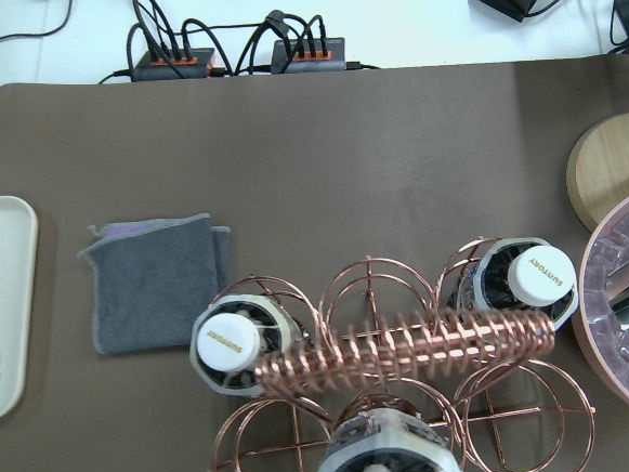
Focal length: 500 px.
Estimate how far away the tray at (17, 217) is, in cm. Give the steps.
Actual size ~ 20.0 cm
Edge pixels: (18, 198), (18, 398)
Apparent size = 398 - 198 = 200 px
Depth = focal length * actual size / apparent size = 500 * 20.0 / 200 = 50.0 cm
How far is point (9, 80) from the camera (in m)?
0.670
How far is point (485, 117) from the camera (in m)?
0.517
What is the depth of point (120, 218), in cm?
50.8
